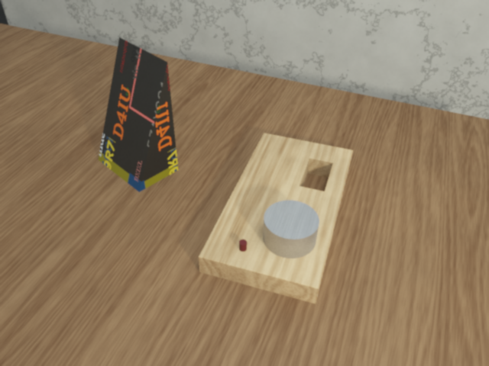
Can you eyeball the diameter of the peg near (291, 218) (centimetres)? 4.0
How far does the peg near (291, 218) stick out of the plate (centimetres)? 2.0
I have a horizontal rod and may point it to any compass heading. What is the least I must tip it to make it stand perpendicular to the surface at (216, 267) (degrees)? 0
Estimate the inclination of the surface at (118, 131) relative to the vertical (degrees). 22
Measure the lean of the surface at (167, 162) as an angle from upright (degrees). 0
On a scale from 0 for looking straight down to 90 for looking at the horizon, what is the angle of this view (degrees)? 50
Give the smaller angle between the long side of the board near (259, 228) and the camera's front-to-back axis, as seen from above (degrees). 17
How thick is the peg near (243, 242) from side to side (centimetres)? 0.6
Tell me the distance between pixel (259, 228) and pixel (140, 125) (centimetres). 13.8
